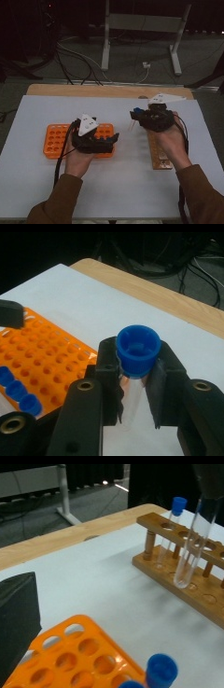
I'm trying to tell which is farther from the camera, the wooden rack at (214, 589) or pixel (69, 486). When the wooden rack at (214, 589) and pixel (69, 486) are compared by camera distance, the farther is pixel (69, 486).
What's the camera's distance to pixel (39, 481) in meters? Along the camera's viewing axis, pixel (39, 481) is 1.621 m out.
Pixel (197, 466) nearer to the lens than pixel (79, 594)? yes
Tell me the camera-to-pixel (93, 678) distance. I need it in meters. The depth of pixel (93, 678) is 0.180 m.
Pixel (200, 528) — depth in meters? In camera coordinates, pixel (200, 528) has a depth of 0.150 m.
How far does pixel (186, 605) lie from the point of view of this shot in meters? The distance between the lens and pixel (186, 605) is 0.307 m.
